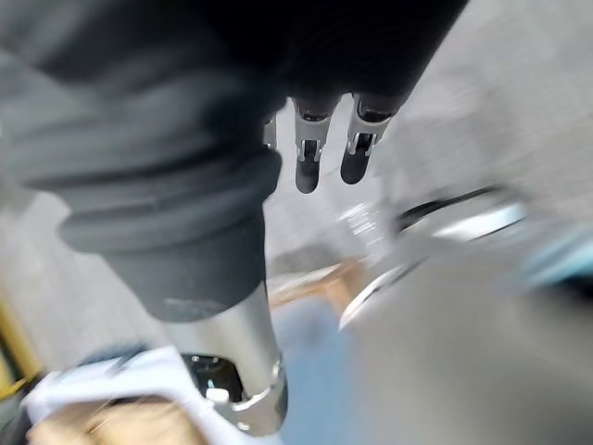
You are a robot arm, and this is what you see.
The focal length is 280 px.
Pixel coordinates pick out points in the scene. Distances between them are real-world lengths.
dist the spot at (191,289) to the spot at (192,341):
2.6 centimetres
distance to the spot at (364,112) minus distance to the spot at (128,206):
5.1 centimetres
the spot at (545,384) depth estimate:
14.7 centimetres
